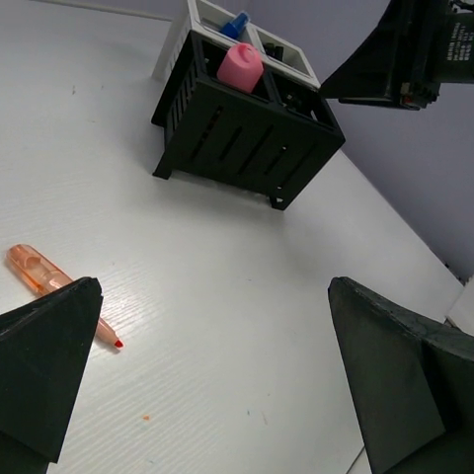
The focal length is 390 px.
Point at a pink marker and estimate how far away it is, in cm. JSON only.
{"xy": [240, 71], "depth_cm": 39.1}
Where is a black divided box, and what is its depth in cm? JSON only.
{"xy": [262, 142], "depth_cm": 43.1}
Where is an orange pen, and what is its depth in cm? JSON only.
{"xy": [36, 271], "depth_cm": 30.3}
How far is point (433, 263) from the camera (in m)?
0.655
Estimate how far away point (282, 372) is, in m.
0.371
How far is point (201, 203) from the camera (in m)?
0.459
